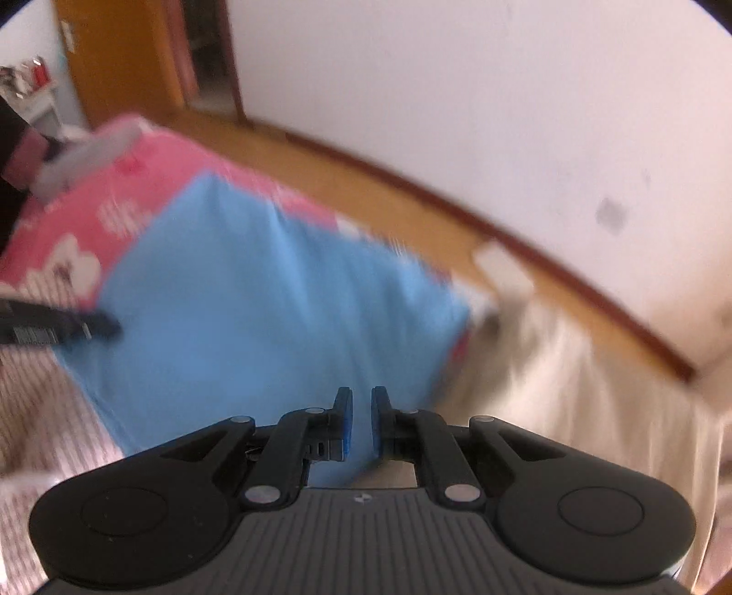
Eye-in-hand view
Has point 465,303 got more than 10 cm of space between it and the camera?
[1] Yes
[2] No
1
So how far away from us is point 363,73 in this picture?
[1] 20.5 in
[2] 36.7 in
2
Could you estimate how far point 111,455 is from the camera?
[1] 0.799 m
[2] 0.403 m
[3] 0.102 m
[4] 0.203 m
4
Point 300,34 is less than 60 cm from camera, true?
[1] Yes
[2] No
2
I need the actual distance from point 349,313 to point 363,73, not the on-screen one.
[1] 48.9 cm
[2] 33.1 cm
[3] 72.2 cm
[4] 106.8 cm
4
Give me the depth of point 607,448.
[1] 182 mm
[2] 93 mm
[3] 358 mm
1
